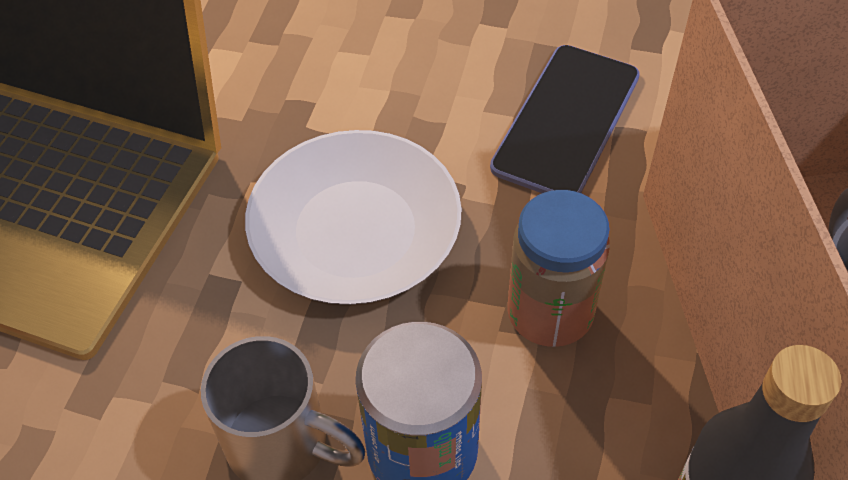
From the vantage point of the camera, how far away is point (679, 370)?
0.71 meters

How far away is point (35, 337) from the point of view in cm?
72.8

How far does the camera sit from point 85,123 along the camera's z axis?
0.84 metres

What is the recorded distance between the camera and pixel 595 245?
0.64m

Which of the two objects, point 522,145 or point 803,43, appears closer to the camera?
point 803,43

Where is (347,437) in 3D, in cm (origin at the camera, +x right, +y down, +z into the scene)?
(-4.6, 12.0, 62.0)

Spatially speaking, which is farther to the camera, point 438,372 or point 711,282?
point 711,282

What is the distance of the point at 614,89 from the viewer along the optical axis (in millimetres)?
859

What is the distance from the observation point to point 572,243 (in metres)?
0.65

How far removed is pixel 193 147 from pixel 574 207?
1.091 ft

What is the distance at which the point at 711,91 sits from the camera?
0.63 metres

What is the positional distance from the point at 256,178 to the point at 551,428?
1.023 feet

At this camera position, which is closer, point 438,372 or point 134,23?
point 438,372

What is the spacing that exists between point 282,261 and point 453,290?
0.13m

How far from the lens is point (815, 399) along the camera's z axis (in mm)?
447

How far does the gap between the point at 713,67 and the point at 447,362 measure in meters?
0.24

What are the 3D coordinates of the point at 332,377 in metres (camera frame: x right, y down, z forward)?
(-0.064, 0.096, 0.717)

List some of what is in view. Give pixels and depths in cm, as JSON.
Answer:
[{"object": "jar", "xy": [557, 267], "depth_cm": 64.5}, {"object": "plate", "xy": [353, 216], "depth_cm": 79.3}]
